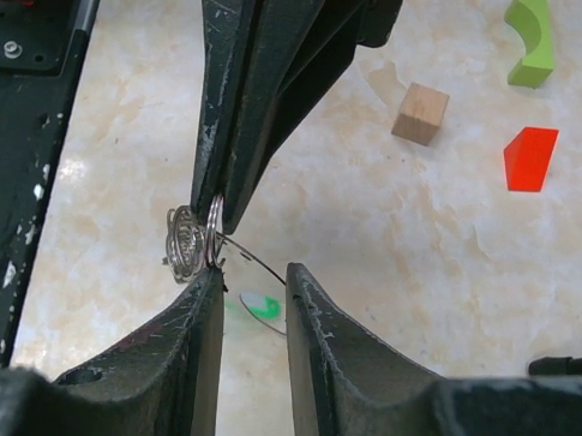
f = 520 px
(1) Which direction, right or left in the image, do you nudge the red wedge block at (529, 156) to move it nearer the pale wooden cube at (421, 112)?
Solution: left
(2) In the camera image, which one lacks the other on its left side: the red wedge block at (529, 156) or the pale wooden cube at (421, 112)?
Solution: the pale wooden cube
